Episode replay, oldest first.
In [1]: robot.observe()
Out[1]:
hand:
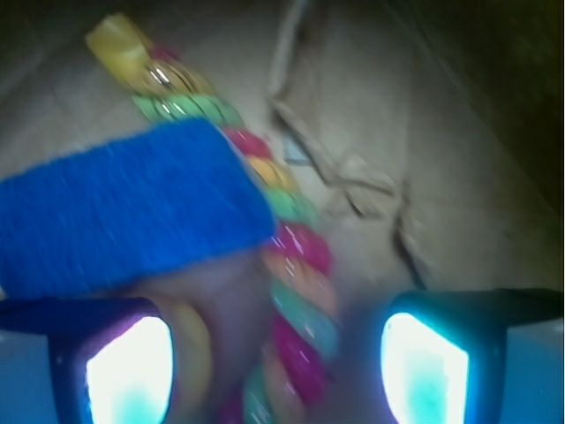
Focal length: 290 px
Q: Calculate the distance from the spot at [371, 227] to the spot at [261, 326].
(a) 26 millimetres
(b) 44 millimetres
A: (b)
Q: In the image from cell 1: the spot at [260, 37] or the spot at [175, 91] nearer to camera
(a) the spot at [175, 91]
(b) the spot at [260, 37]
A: (a)
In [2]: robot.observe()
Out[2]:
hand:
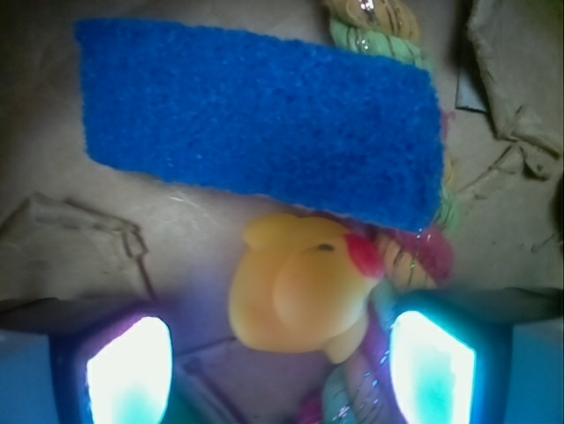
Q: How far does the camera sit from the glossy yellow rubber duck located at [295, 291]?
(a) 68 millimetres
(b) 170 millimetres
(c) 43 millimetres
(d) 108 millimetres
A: (a)
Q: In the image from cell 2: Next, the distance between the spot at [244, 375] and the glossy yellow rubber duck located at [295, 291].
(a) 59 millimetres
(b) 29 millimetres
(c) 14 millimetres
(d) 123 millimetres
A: (b)
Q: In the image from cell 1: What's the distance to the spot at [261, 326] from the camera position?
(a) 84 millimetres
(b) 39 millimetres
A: (a)
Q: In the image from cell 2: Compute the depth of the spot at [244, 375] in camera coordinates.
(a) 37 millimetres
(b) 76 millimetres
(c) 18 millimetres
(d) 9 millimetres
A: (b)
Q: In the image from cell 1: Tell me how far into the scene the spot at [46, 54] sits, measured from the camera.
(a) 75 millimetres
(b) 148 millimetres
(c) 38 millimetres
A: (a)
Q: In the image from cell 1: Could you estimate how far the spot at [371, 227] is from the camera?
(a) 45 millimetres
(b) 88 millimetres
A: (b)
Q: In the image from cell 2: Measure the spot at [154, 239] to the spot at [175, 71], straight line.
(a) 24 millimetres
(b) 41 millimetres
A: (b)
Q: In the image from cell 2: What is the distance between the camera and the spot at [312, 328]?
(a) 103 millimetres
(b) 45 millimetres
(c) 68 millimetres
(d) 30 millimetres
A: (c)
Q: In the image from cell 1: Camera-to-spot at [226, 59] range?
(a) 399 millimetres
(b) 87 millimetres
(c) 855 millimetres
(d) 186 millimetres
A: (b)
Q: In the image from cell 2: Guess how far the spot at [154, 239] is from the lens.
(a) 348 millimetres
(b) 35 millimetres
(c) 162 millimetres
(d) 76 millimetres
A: (d)
